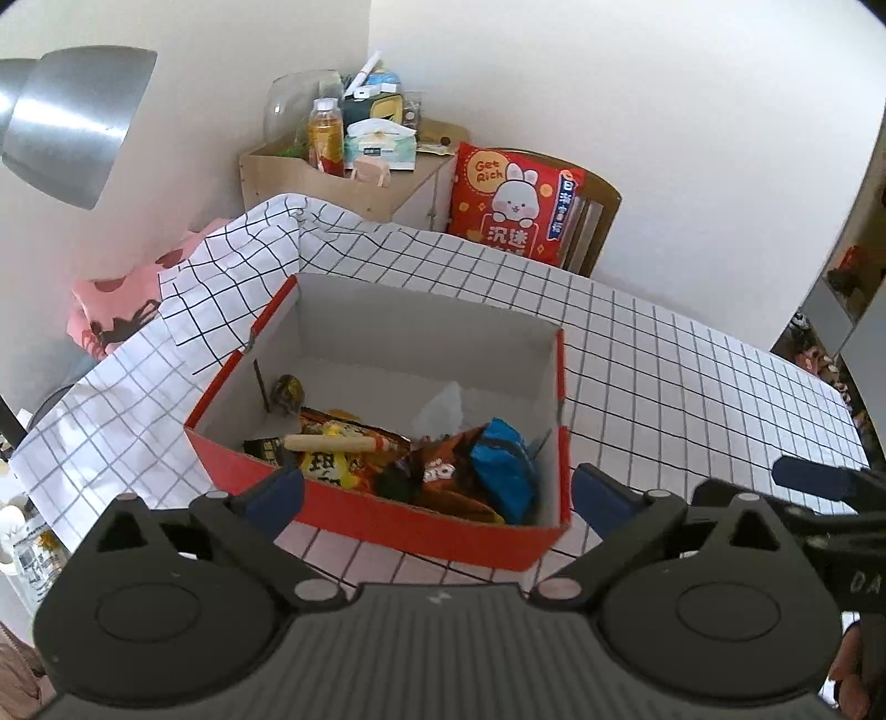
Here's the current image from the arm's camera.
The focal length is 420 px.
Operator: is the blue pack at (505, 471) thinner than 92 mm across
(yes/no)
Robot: Yes.
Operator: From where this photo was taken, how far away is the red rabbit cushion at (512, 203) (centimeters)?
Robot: It's roughly 103.7 cm from the lens.
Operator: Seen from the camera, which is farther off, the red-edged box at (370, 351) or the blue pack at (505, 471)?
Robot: I think the red-edged box.
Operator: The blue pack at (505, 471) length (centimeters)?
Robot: Roughly 7.8 cm.
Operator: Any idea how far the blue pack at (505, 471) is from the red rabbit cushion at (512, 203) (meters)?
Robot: Around 0.909 m.
